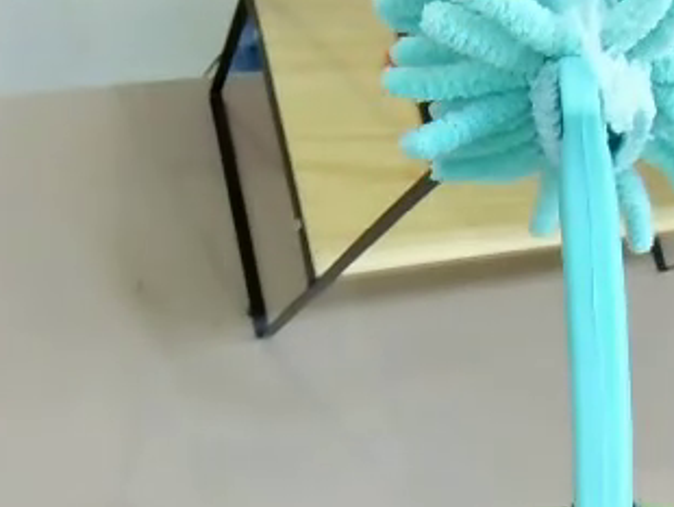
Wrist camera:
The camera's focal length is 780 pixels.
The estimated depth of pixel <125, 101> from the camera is 63.2 cm.
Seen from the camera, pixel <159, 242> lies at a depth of 60.8 cm.
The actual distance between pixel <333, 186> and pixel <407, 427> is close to 28.3 cm.
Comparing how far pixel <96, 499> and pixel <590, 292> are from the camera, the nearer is pixel <590, 292>.
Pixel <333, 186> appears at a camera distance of 46.7 cm.
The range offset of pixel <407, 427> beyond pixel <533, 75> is 51.5 cm.
